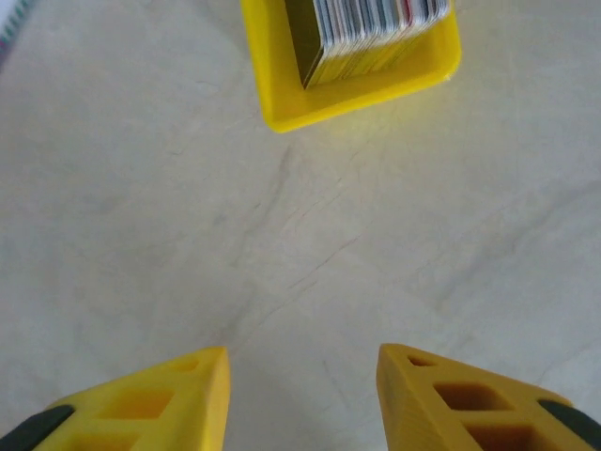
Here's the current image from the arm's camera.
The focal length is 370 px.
The lateral move that lines the hand up with the yellow tray at x=291, y=107 is 0.5 centimetres to the left.
